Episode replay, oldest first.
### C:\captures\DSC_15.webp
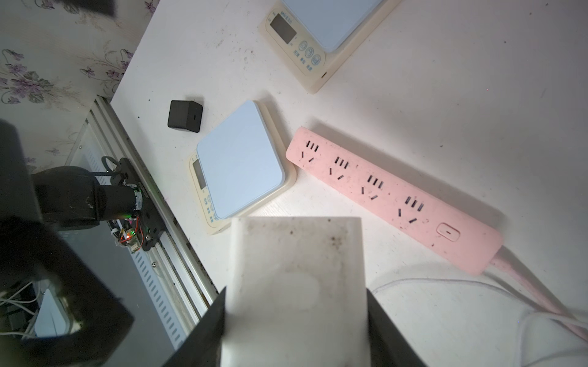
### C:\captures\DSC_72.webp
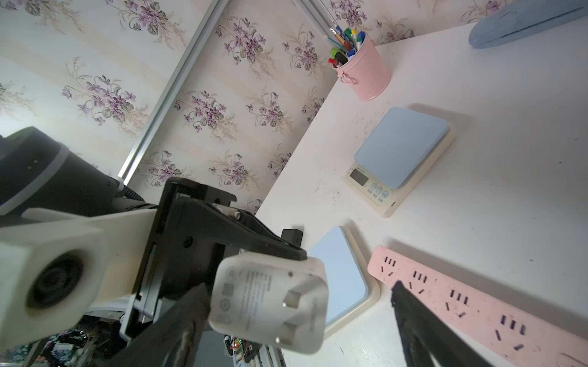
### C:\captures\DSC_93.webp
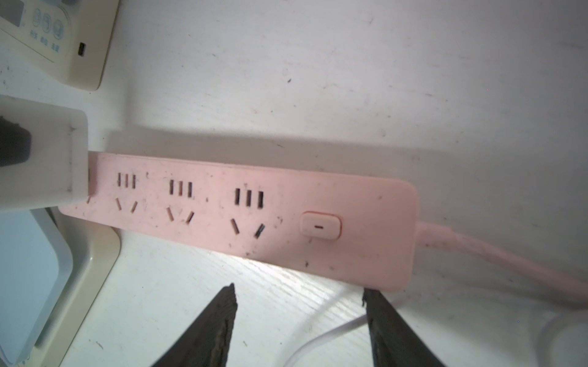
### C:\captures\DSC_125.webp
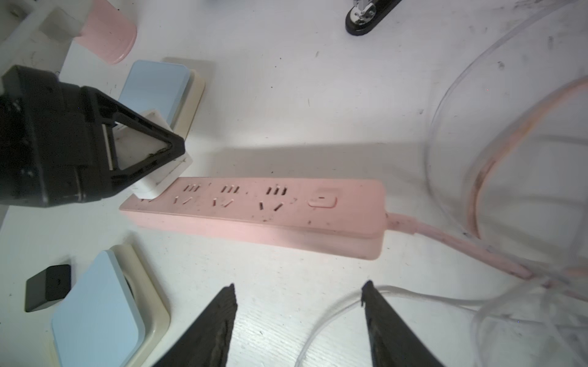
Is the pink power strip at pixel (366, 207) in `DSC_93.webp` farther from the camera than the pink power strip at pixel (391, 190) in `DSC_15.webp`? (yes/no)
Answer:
no
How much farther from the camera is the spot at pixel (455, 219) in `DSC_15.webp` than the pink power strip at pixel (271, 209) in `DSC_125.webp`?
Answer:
4.9 centimetres
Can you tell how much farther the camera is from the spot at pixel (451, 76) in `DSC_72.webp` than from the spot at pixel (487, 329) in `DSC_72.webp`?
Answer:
~17.9 centimetres
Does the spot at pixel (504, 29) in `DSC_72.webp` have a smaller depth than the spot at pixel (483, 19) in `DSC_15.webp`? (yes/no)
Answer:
no
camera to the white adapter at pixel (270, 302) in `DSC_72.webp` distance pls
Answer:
~9.9 centimetres
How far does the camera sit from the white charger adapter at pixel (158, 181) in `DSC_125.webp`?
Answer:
~18.3 centimetres
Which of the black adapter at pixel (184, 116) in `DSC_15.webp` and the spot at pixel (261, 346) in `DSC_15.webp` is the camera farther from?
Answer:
the black adapter at pixel (184, 116) in `DSC_15.webp`
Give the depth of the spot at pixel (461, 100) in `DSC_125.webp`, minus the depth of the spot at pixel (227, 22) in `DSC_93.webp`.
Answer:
7.1 centimetres
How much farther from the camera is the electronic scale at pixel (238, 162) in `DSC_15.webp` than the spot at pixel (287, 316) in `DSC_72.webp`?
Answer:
19.6 centimetres
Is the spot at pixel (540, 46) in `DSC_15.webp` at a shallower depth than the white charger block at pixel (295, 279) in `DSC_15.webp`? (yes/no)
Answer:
no
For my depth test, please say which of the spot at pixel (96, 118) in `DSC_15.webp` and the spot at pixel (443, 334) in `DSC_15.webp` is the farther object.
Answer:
the spot at pixel (96, 118) in `DSC_15.webp`
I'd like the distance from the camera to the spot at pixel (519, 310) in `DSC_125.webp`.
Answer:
~15.6 centimetres
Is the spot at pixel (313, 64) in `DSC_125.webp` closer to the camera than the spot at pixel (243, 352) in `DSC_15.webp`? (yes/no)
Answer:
no
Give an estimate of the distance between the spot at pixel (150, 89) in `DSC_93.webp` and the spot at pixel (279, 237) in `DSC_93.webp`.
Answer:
~14.1 centimetres
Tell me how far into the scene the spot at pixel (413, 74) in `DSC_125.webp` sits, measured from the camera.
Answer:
~21.8 centimetres
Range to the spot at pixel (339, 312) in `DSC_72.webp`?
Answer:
~31.2 centimetres
